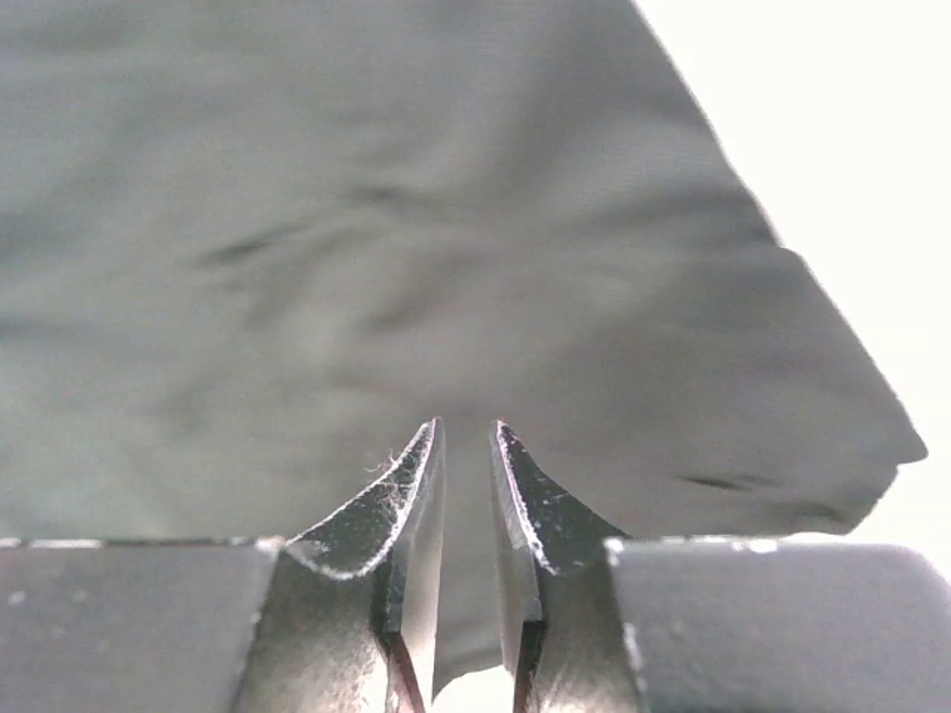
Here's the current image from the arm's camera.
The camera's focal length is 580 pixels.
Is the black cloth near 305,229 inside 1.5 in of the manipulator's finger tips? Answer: No
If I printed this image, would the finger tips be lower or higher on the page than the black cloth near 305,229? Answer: Lower
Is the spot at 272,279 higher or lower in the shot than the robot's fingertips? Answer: Higher
